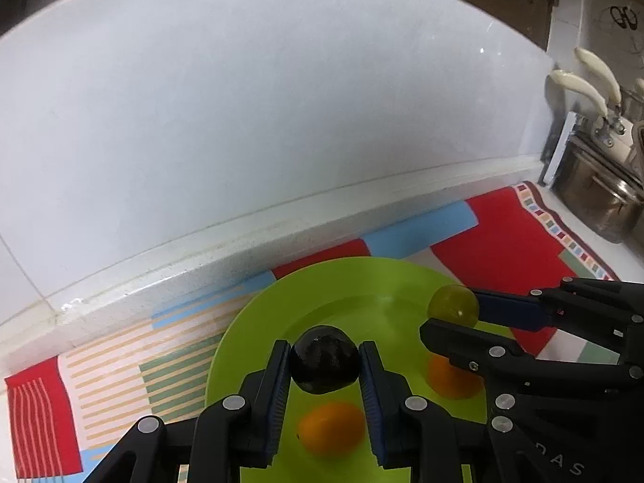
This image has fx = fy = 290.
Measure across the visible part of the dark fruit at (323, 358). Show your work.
Actual size ≈ 2.6 cm
Endpoints: (314, 326), (332, 390)
Apparent size = √((332 − 314)² + (390 − 326)²) = 66 px
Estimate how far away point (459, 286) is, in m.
0.140
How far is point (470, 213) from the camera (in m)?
0.304
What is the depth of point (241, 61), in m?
0.127
